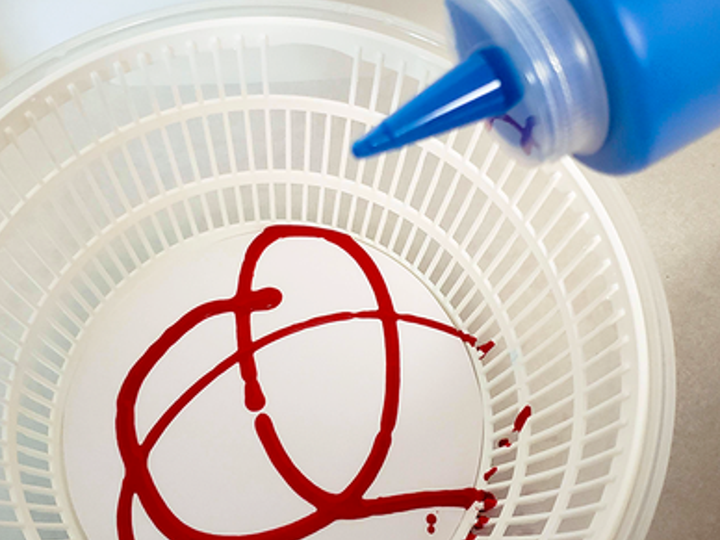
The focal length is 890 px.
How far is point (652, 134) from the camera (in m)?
0.170
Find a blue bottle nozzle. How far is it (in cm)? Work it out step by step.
Position in the image: (450, 102)
Edges: (353, 153), (513, 69)
Size in the image = sqrt((513 - 353)^2 + (153 - 69)^2) = 181 px
Real size: about 3.6 cm
Distance from the camera = focal length * real size / size in the image = 890 * 3.6 / 181 = 17.7 cm
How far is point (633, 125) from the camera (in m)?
0.170
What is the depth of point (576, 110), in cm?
17.5
